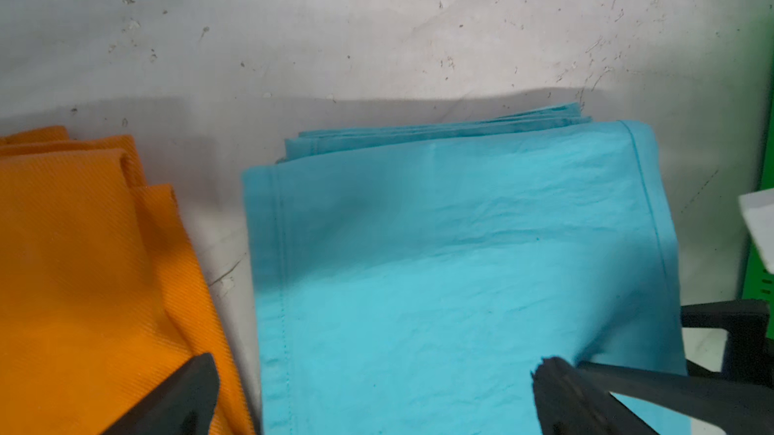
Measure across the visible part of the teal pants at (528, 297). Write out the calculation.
Physical size ≈ 23.3 cm
Edges: (257, 320), (679, 285)
Apparent size = sqrt((679 - 257)^2 + (320 - 285)^2) = 423 px
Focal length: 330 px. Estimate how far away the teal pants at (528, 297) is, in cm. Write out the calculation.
Distance from the camera = focal length * physical size / apparent size = 330 * 23.3 / 423 = 18.2 cm
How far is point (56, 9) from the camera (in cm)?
15.5
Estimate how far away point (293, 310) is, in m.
0.16
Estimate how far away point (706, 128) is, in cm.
26.7
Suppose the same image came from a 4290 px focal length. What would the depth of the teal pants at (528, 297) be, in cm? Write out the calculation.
Distance from the camera = focal length * physical size / apparent size = 4290 * 23.3 / 423 = 236.3 cm
